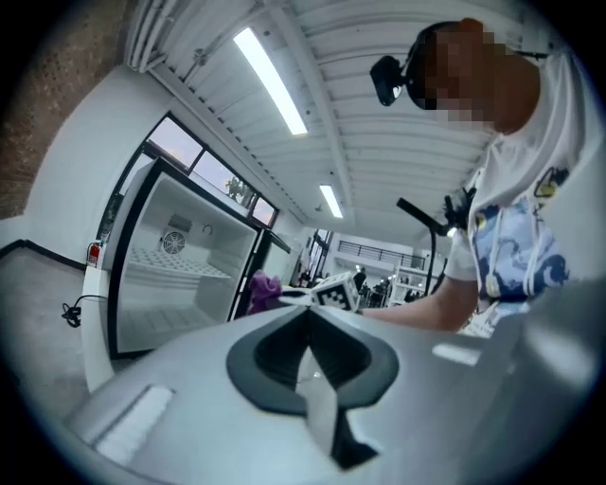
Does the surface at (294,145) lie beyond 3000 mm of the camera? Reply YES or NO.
NO.

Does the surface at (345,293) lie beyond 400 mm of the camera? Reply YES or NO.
NO.

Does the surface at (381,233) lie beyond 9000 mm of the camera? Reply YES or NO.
NO.

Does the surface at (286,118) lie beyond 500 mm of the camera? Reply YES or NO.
YES.

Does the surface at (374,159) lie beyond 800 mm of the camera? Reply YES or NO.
YES.

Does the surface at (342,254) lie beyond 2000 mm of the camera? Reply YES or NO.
YES.

